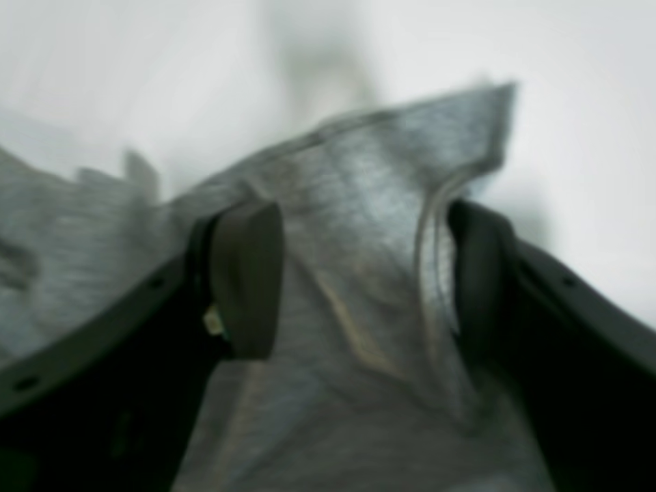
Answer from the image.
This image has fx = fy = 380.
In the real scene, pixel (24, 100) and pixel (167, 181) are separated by 92 millimetres, point to point.
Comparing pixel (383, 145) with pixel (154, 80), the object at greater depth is pixel (154, 80).
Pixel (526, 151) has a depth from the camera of 103 millimetres.
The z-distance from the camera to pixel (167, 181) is 134 millimetres.
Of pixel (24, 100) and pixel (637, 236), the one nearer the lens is pixel (637, 236).
